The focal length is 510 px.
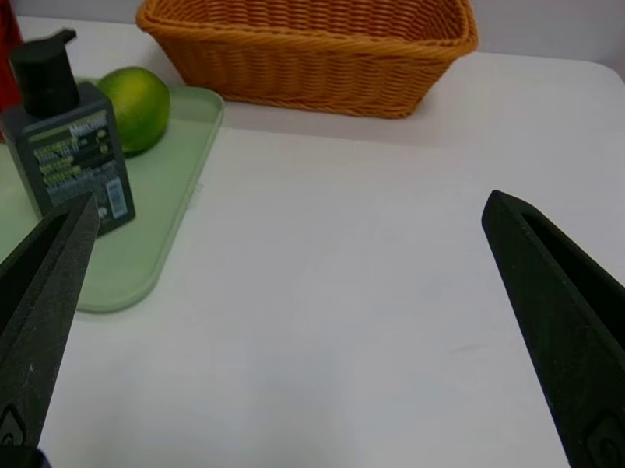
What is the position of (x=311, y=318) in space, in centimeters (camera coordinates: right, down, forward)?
(-0.1, 5.3, 31.8)

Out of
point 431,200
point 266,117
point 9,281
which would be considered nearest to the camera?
point 9,281

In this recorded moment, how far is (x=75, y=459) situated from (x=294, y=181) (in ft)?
0.831

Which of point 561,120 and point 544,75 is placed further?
point 544,75

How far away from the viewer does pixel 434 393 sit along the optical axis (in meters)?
0.292

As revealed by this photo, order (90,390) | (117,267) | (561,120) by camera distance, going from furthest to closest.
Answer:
1. (561,120)
2. (117,267)
3. (90,390)

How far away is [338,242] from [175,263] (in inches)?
4.57

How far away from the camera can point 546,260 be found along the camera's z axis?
3.84 inches

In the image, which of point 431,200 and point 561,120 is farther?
point 561,120

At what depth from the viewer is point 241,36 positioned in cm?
40.6

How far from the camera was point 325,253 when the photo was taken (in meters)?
0.358

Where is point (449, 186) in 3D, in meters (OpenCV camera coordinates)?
(0.108, -0.038, 0.422)

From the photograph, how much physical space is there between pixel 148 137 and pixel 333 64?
167mm

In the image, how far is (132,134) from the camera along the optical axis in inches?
15.18

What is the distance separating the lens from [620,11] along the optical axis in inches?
22.37

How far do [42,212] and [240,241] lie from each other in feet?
0.438

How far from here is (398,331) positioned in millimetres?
318

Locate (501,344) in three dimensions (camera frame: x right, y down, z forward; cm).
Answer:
(11.2, 6.6, 32.0)

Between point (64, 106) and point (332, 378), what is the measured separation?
220 mm

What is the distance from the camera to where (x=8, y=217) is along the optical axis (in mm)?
350

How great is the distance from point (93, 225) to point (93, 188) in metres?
0.232

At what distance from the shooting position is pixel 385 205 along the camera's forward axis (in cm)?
40.0

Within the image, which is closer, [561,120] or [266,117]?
[266,117]
